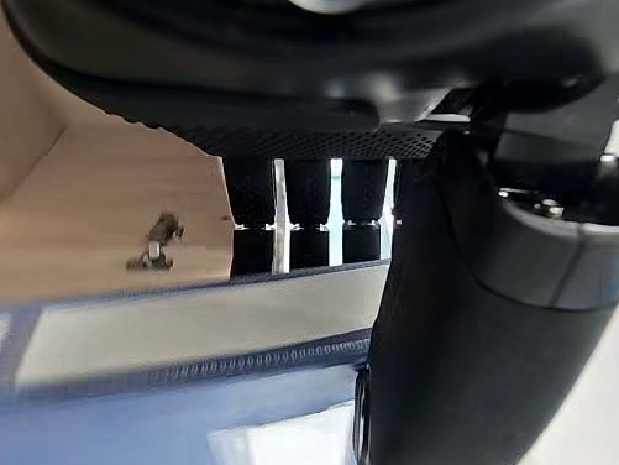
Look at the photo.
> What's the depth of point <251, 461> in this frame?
That's 5.1 inches.
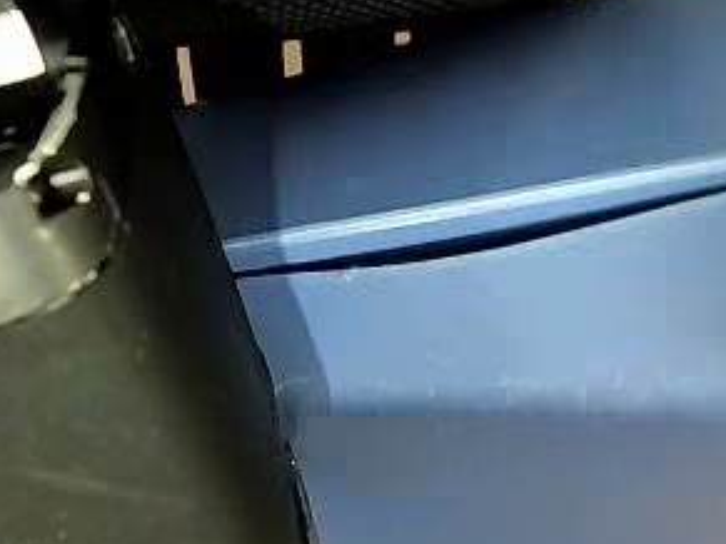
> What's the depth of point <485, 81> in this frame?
That's 3.8 inches.
